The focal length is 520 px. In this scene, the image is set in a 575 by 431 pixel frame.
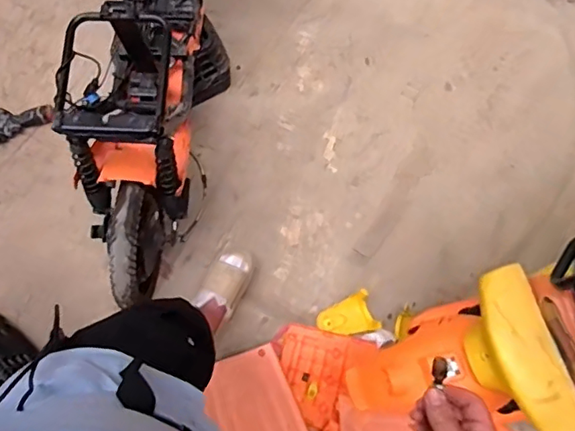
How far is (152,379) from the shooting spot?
62.0cm

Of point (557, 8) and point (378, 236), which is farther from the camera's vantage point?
point (557, 8)

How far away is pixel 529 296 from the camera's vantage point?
106.5 centimetres

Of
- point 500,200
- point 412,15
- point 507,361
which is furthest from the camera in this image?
point 412,15

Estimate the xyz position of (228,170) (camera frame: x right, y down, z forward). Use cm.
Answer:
(-19.6, -14.7, 168.9)

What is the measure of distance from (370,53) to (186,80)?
757 millimetres

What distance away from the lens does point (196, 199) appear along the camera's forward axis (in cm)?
143.2

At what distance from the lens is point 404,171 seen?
1791 millimetres

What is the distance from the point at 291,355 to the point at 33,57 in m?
1.35

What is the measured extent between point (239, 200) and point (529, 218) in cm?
96.7

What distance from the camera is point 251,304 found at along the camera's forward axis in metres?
1.60

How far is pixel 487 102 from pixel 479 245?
1.741 ft

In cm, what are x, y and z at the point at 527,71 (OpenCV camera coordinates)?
(83.0, -50.9, 194.5)

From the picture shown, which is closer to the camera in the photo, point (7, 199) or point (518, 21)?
point (7, 199)

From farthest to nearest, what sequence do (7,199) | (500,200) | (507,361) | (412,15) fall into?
(412,15) > (500,200) > (7,199) > (507,361)

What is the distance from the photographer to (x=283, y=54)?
184.4cm

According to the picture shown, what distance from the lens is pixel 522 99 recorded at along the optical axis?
1.92 metres

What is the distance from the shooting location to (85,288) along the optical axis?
165.2cm

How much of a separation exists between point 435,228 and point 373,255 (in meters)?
0.21

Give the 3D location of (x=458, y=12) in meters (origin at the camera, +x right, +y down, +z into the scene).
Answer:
(0.618, -0.748, 1.992)

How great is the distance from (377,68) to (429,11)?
1.054 feet

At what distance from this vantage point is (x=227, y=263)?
1486 millimetres

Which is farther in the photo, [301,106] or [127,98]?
[301,106]
